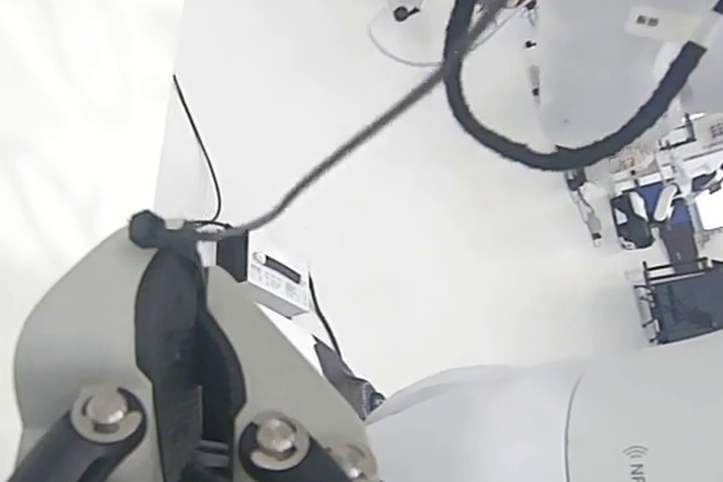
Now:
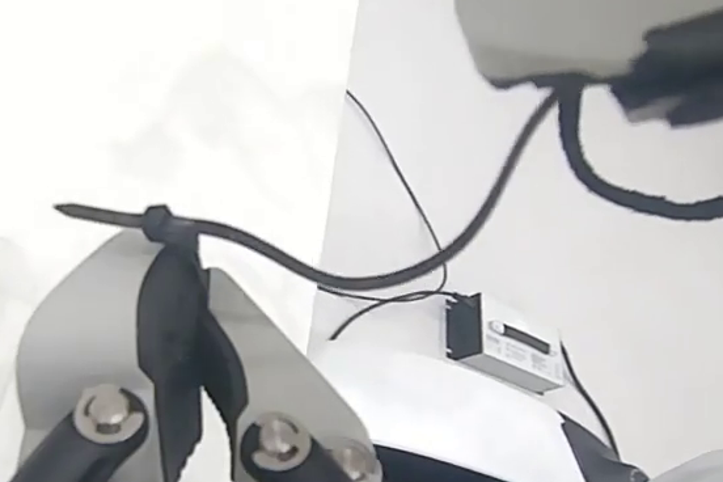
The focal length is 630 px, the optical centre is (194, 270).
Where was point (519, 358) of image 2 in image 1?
[275, 286]
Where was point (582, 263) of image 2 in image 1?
[327, 204]
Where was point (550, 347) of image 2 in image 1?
[301, 277]
